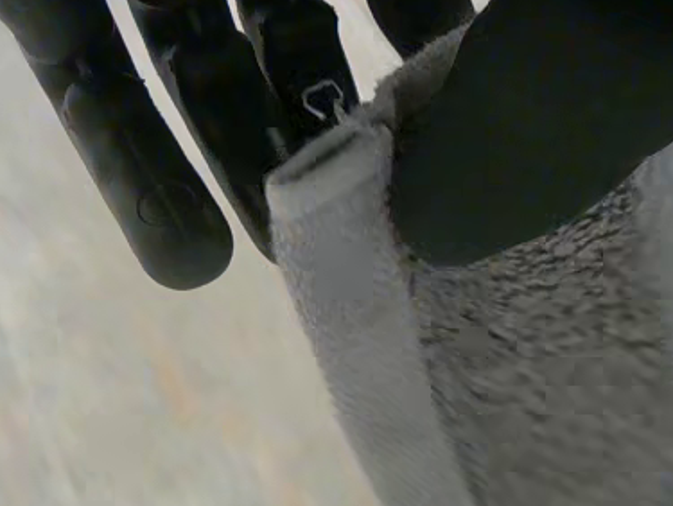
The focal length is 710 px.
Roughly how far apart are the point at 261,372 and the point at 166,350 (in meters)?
0.090

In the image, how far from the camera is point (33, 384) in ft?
2.084

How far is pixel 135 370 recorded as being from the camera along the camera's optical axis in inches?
24.51

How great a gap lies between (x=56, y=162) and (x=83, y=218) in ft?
0.243

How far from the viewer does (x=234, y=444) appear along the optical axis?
582 mm

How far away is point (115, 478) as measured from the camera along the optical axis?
0.589 metres

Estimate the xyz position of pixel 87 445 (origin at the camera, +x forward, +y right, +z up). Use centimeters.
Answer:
(60.4, -21.2, -16.4)

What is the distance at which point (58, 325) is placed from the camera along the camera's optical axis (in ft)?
2.156

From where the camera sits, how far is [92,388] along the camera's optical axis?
62.7cm

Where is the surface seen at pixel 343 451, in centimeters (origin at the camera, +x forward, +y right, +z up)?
(56.5, 0.6, -16.1)

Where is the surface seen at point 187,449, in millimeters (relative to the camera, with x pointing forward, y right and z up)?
(586, -123, -164)

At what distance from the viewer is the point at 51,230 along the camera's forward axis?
2.287 ft

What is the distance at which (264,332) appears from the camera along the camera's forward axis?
0.618m

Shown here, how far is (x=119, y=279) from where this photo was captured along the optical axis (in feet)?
2.176
